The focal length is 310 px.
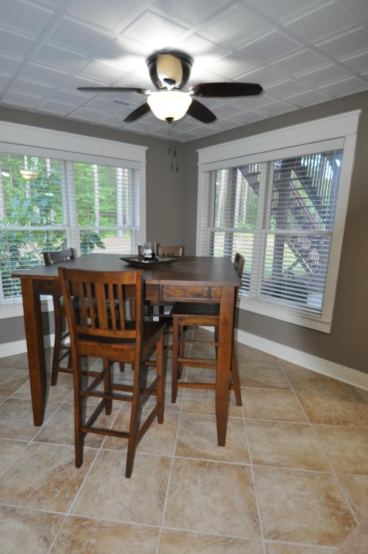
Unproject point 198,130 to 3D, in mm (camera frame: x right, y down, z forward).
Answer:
(150, -1638, 3569)

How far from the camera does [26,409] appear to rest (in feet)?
7.01

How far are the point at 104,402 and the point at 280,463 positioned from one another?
112 cm

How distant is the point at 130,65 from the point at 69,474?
2.54 m

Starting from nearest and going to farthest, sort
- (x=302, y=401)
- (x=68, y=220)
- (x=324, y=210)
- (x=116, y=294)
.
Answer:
(x=116, y=294)
(x=302, y=401)
(x=324, y=210)
(x=68, y=220)

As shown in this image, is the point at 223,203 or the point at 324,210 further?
the point at 223,203

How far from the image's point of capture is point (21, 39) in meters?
1.82

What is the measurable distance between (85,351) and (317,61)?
2282mm

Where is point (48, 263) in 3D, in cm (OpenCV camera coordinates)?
(-102, -10, 226)

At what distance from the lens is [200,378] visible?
264 cm

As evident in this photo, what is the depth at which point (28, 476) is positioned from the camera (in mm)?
1542

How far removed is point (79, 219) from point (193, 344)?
6.24 feet

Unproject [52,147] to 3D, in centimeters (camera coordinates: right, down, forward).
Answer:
(-135, -131, 314)

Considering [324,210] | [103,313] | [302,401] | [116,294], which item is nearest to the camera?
[103,313]

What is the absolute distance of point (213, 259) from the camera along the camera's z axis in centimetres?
274

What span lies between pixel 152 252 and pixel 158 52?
124cm

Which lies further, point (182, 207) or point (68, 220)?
point (182, 207)

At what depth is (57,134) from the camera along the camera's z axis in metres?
3.16

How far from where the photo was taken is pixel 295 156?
3.02 meters

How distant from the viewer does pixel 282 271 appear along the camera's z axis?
3.25 m

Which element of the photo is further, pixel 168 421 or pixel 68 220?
pixel 68 220

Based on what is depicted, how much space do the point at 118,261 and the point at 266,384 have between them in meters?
1.63

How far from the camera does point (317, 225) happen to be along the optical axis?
292cm
